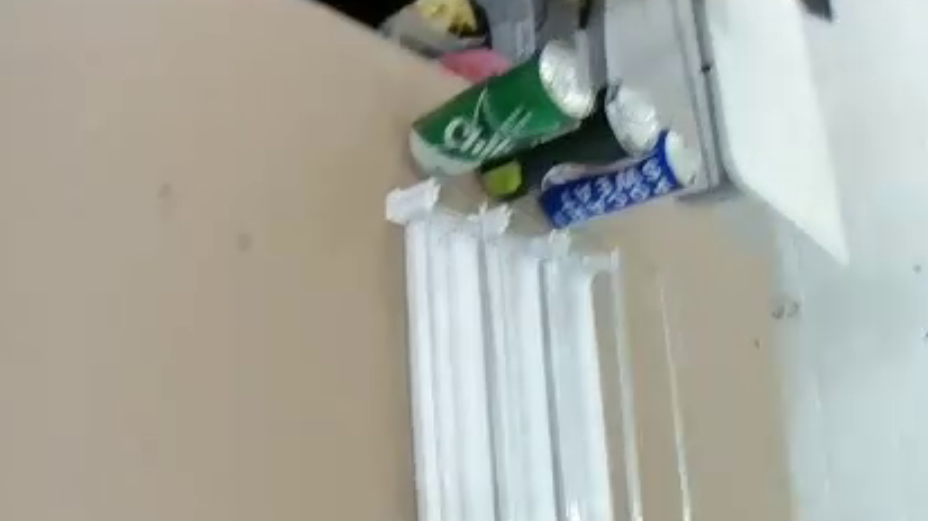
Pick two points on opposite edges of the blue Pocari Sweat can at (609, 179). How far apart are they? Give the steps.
True span ≈ 13.7 cm
Opposite edges: (538, 200), (695, 154)
Span in pixels = √((695 - 538)² + (200 - 154)²) = 164 px
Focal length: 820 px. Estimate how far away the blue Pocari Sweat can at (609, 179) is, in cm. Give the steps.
Depth = focal length · true span / span in pixels = 820 · 13.7 / 164 = 68.5 cm
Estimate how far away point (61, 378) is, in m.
0.337
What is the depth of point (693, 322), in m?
0.893
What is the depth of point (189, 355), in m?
0.400
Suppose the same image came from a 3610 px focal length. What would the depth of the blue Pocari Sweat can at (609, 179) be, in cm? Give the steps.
Depth = focal length · true span / span in pixels = 3610 · 13.7 / 164 = 301.6 cm
